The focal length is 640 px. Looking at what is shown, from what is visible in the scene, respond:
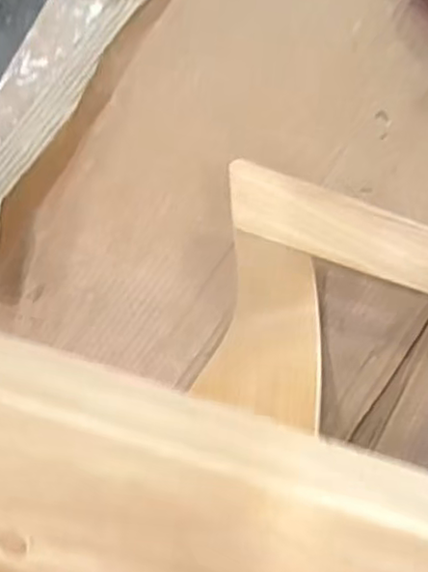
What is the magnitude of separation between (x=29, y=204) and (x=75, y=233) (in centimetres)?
5.5

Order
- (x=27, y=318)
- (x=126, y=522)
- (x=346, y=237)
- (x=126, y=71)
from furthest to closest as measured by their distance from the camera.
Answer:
1. (x=126, y=71)
2. (x=27, y=318)
3. (x=346, y=237)
4. (x=126, y=522)

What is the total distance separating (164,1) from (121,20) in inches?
2.09

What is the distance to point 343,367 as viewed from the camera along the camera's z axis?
66.4 cm

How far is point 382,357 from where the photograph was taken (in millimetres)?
661

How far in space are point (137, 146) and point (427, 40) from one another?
1.142 feet

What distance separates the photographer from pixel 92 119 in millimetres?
780

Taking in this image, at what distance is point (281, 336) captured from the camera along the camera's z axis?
2.120 ft

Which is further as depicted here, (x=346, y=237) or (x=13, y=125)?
(x=13, y=125)

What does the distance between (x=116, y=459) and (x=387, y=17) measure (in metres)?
0.737

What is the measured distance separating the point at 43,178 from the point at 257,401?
0.344m

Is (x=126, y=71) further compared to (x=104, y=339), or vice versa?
(x=126, y=71)

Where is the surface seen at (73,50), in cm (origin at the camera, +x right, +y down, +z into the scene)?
(-15.2, -25.7, 81.9)

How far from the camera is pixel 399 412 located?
0.641 metres

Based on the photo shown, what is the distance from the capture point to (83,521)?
6.90 inches

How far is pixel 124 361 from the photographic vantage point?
0.683 metres

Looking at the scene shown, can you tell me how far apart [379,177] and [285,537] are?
24.27 inches

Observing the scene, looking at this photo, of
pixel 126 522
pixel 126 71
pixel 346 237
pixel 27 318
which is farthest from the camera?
pixel 126 71

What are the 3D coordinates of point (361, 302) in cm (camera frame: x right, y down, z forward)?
(15.9, 1.9, 68.2)

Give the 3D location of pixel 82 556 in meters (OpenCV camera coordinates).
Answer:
(-0.038, 0.078, 0.181)

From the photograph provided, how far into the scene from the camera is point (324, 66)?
0.772 metres

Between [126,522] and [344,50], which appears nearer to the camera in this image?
[126,522]

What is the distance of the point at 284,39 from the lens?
0.781 meters
